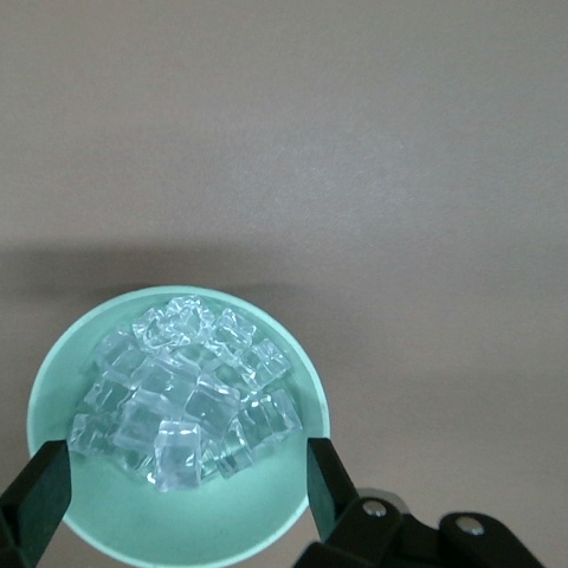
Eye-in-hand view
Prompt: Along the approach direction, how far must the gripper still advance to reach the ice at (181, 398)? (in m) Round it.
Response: 0.06

